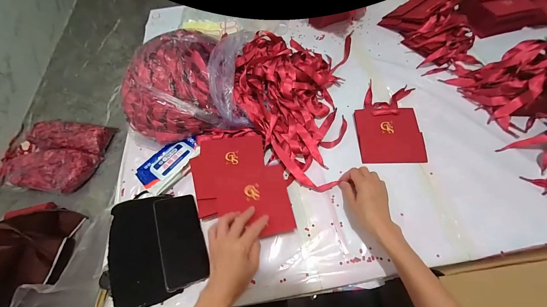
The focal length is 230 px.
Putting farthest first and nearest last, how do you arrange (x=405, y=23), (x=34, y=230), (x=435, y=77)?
(x=34, y=230) > (x=405, y=23) > (x=435, y=77)

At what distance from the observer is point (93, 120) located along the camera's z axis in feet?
5.500

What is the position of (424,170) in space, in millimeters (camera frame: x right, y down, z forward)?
(326, 37, 500)

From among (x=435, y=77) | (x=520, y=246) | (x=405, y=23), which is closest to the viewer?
(x=520, y=246)

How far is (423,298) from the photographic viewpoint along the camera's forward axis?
1.093 feet

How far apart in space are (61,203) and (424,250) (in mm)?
1770

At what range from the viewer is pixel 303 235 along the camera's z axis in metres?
0.448

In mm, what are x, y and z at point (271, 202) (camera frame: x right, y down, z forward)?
(-4, 95, 448)

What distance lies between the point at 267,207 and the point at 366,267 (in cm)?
20.7

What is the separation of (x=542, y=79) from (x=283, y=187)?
0.588 m

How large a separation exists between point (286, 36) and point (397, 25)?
0.345 metres

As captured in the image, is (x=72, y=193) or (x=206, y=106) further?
(x=72, y=193)

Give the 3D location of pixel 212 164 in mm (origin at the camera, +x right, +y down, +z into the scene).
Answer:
(-130, 23, 493)

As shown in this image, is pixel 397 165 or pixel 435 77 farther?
pixel 435 77

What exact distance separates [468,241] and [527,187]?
0.184 meters

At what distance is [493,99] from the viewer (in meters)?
0.541

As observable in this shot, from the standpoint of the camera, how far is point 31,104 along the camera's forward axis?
1.642 meters

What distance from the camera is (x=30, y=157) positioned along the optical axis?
4.489 feet

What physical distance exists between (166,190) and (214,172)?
11.7 centimetres

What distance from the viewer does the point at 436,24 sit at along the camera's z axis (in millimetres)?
678

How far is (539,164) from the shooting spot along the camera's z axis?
48.4 cm

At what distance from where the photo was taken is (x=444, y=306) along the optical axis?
0.314 meters
